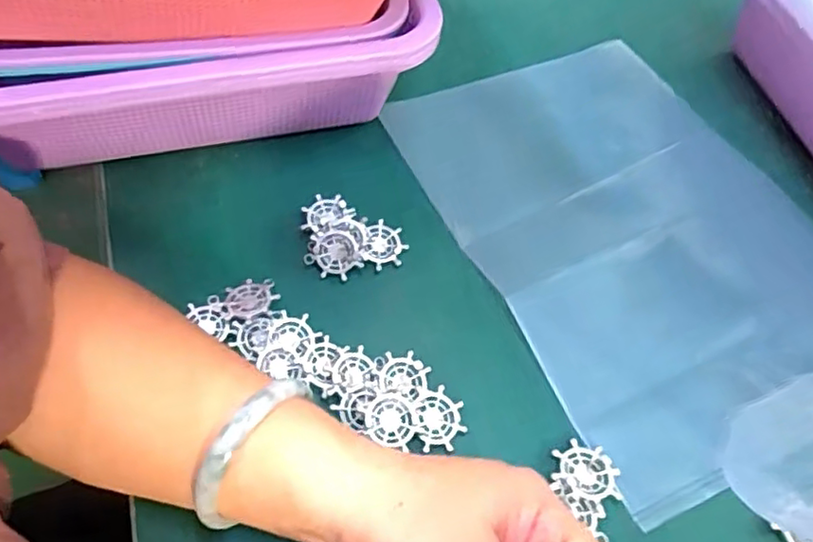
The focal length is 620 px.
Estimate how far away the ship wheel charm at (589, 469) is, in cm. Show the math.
Edge pixels: (549, 476), (618, 476)
True span ~ 3.4 cm
Apparent span = 618 - 549 = 69 px
Distance = focal length * true span / apparent span = 620 * 3.4 / 69 = 30.6 cm
